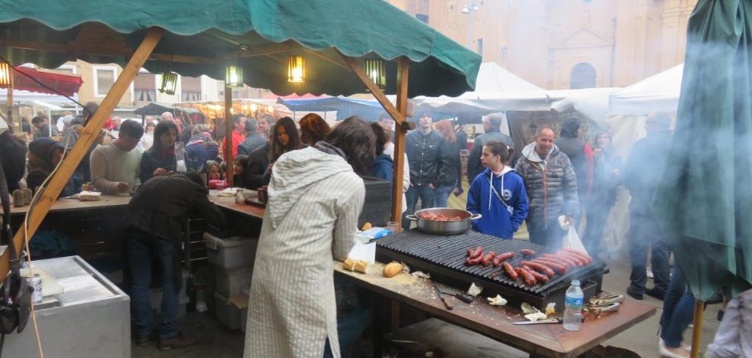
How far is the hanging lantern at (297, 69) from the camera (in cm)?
494.5
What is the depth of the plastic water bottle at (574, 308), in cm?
263.1
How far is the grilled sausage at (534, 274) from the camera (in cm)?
289.8
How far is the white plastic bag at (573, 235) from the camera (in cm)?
413.3
